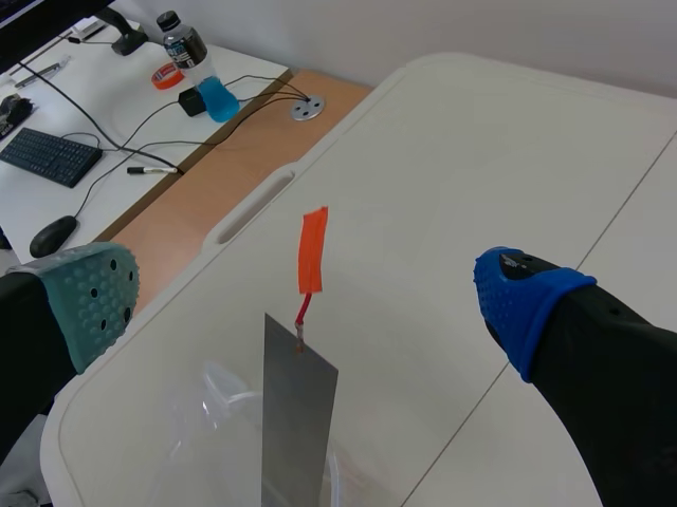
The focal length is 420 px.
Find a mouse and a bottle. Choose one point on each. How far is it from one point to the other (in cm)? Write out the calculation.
Mouse: at (53, 237), depth ≈ 82.6 cm
Bottle: at (184, 44), depth ≈ 77.0 cm
Difference across the image ≈ 46.1 cm
Depth difference = 82.6 − 77.0 = 5.6 cm
Total distance = √(difference across the image² + depth difference²) = √(46.1² + 5.6²) = 46.4 cm
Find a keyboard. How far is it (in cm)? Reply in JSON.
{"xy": [61, 161], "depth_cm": 100.3}
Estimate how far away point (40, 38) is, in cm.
102.6
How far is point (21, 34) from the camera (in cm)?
100.1
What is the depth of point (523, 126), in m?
0.369
